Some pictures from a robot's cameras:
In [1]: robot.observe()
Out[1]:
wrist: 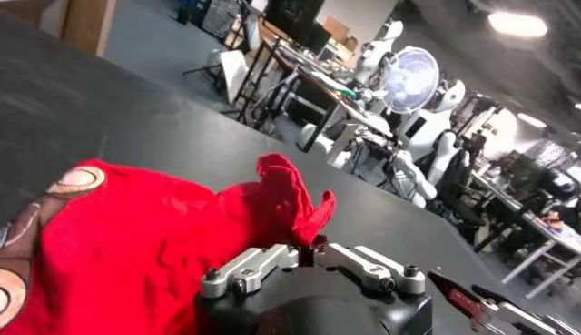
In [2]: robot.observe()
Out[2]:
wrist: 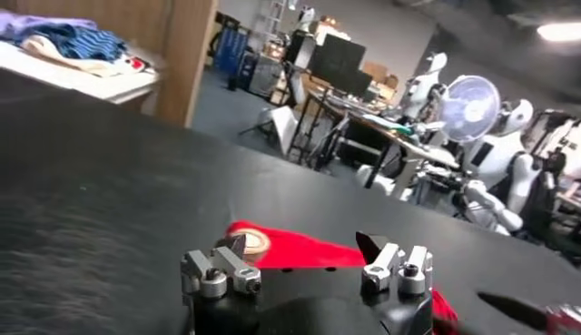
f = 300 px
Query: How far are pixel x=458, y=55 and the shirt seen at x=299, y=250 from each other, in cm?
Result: 718.5 centimetres
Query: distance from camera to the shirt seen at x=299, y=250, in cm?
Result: 32.7 centimetres
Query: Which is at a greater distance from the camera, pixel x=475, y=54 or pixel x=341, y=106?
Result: pixel x=475, y=54
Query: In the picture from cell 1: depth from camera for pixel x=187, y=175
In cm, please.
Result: 37.5 centimetres
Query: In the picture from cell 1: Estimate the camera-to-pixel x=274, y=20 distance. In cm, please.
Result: 205.8 centimetres
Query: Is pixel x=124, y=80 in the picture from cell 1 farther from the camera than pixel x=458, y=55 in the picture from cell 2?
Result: no
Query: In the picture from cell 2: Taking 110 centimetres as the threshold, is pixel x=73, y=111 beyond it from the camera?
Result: no
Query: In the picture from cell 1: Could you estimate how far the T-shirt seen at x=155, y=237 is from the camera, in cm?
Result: 23.6 centimetres
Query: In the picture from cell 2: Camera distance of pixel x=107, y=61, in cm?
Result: 73.2 centimetres
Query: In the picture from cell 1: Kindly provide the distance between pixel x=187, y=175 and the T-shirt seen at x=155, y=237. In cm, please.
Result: 14.8 centimetres
